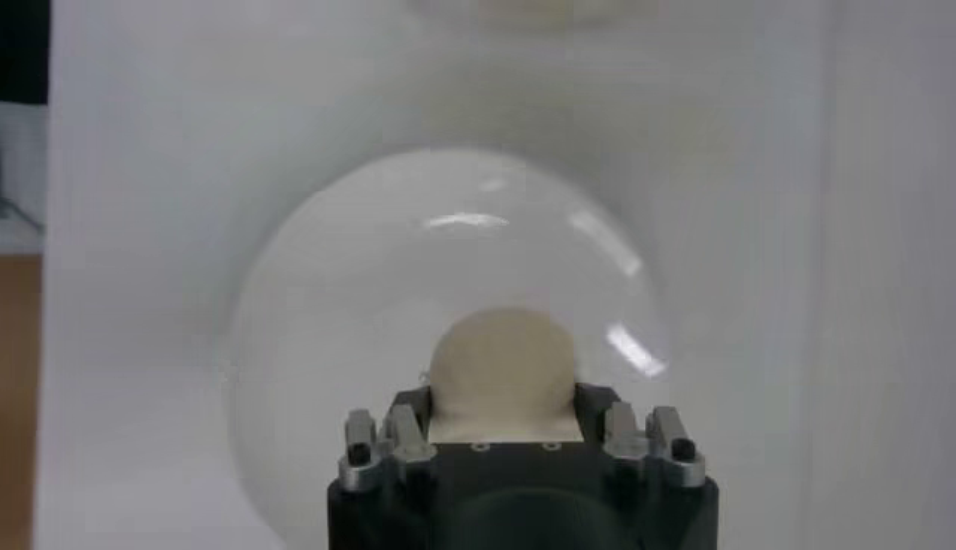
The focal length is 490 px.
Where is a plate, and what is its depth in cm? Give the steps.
Location: (329, 316)
Edge pixels: (231, 404), (627, 239)
Span in the image = sqrt((627 - 231)^2 + (404 - 239)^2) = 429 px
Actual span ≈ 29.1 cm
Distance from the camera = focal length * actual span / span in the image = 490 * 29.1 / 429 = 33.2 cm
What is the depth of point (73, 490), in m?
0.309
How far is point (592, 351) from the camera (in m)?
0.377
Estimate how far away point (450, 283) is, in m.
0.354
